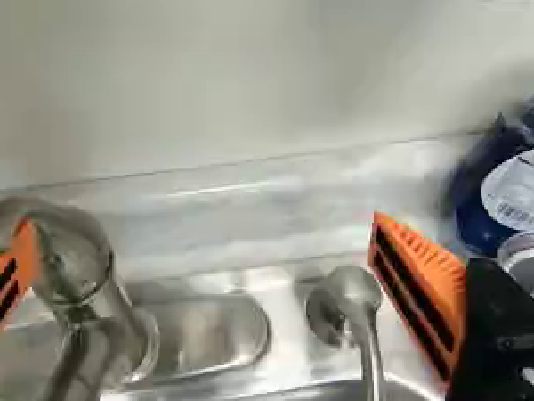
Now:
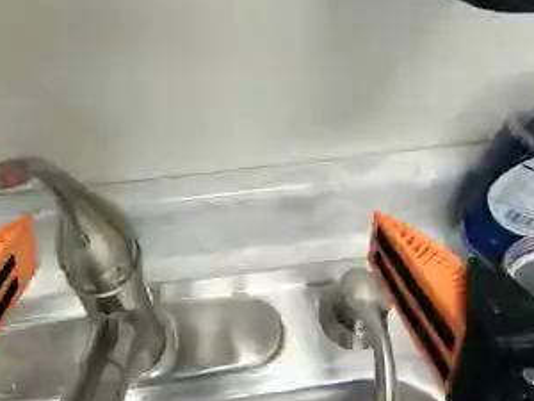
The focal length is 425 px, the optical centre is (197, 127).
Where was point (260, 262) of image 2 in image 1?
[246, 260]
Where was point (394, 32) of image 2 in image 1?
[383, 19]
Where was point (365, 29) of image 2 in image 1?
[352, 16]
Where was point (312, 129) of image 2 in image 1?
[298, 121]
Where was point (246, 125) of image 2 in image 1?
[228, 119]
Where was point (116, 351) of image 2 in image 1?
[86, 363]
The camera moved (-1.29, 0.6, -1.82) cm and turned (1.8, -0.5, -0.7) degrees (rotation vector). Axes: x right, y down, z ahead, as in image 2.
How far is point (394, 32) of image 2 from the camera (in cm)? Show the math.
Same point in image 1: (383, 19)
Lens distortion: small
Corrected for the turn = (383, 19) rotated by (-1.8, 0.5, 0.7) degrees = (387, 35)
Shift in x = 387 - 394 = -7 px, too small to triangulate
Depth by eye ≈ 29.4 cm
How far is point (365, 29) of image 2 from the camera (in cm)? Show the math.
Same point in image 1: (352, 16)
Lens distortion: small
Corrected for the turn = (352, 16) rotated by (-1.8, 0.5, 0.7) degrees = (356, 32)
Shift in x = 356 - 365 = -9 px, too small to triangulate
Depth by eye ≈ 28.9 cm
